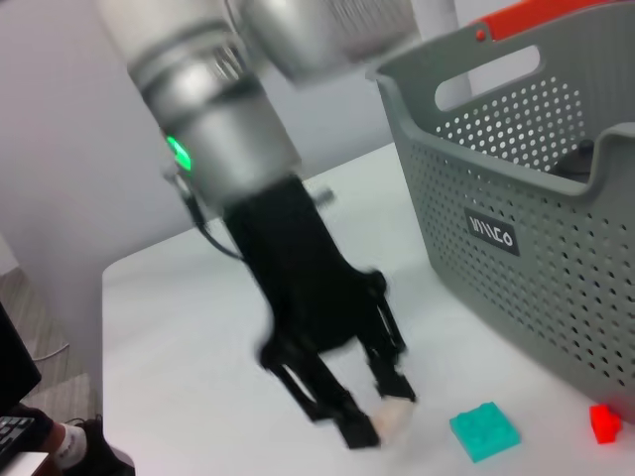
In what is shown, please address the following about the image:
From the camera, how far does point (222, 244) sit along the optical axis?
77.2cm

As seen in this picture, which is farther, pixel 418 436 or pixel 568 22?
pixel 568 22

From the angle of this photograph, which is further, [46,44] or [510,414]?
[46,44]

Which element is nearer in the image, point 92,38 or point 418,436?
point 418,436

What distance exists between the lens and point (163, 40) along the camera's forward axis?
0.30 m

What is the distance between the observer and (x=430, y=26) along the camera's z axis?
2.962 ft

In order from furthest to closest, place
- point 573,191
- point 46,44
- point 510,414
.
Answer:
1. point 46,44
2. point 510,414
3. point 573,191

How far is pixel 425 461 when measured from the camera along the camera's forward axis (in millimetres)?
381

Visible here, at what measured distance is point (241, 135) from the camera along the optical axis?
1.025 ft

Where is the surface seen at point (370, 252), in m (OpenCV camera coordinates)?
(0.050, 0.012, 0.634)

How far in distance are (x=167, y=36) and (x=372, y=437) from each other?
240 millimetres

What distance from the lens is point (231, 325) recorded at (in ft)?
1.95

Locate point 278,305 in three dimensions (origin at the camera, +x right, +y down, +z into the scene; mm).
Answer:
(-25, 36, 329)

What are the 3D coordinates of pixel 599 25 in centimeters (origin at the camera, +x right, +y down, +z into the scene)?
(24.1, -18.8, 52.8)

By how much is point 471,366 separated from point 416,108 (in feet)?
0.74

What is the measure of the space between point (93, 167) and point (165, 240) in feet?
0.47

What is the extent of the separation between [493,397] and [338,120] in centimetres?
60.2

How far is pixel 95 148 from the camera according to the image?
2.661ft

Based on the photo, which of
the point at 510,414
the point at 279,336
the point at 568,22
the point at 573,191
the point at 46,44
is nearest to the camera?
the point at 573,191

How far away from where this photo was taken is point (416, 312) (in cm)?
51.7

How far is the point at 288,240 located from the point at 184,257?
1.605 ft

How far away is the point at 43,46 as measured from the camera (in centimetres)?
75.4

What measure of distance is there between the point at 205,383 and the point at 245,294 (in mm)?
136
